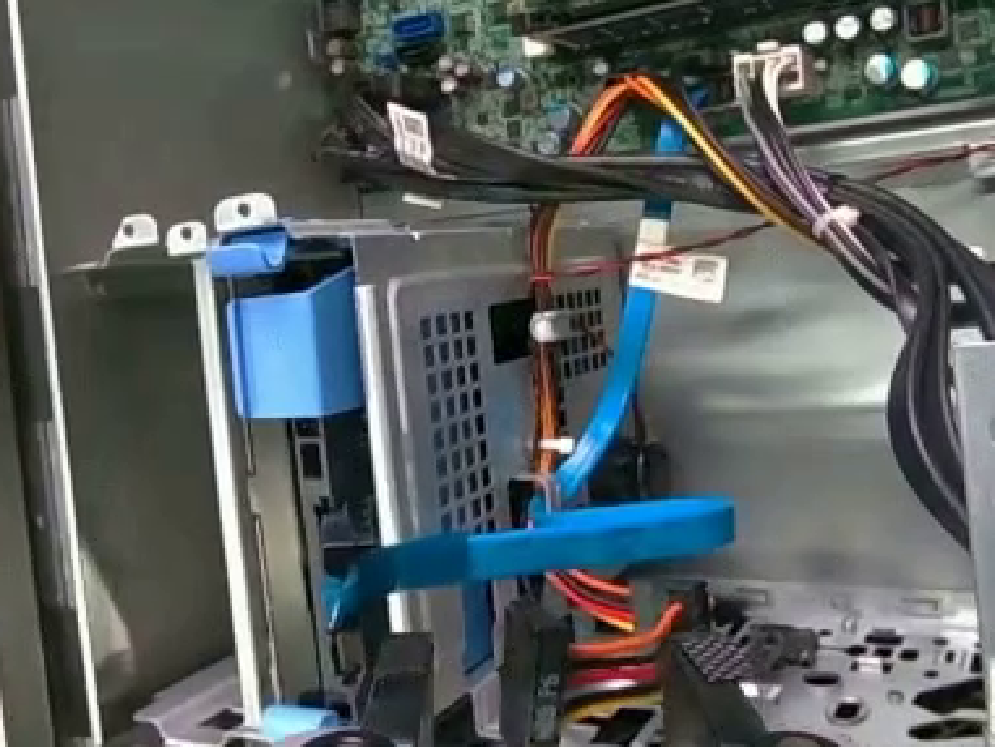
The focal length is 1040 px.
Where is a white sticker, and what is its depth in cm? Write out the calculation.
Position in the image: (693, 278)
Endpoints: (633, 268), (724, 281)
Size in pixels = √((724 - 633)² + (281 - 268)²) = 92 px
Physical size ≈ 2.4 cm
Distance = focal length × physical size / size in pixels = 1040 × 2.4 / 92 = 27.1 cm
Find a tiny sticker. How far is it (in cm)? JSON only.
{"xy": [416, 150], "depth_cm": 28.7}
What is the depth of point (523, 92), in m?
0.344
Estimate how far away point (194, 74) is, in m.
0.308
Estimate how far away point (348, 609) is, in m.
0.156
